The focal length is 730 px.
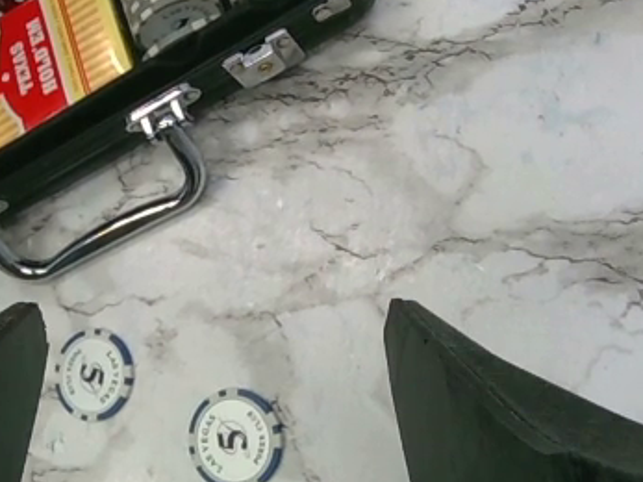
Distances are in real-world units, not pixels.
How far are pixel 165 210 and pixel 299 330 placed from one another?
7.8 cm

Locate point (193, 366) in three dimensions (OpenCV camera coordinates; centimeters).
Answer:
(-5.4, 5.2, 30.0)

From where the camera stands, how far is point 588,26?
274 mm

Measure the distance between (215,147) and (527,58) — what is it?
0.13 meters

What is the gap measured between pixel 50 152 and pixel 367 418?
169 millimetres

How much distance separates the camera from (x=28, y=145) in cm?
29.6

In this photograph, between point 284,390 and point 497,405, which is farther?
point 284,390

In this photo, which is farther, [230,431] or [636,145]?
[230,431]

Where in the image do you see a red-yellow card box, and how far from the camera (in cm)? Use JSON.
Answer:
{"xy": [45, 54], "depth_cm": 31.7}

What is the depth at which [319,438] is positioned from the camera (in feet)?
0.92

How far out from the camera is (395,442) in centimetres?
27.1

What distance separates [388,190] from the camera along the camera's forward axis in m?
0.29

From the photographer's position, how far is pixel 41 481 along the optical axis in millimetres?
315

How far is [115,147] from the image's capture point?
31.2 cm

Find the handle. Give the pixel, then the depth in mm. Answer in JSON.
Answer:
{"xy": [100, 230], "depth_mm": 315}

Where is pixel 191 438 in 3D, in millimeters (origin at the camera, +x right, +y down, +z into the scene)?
(-53, 80, 294)

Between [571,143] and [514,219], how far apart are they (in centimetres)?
3.4

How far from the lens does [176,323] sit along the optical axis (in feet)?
1.00

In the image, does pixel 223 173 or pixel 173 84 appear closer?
pixel 173 84
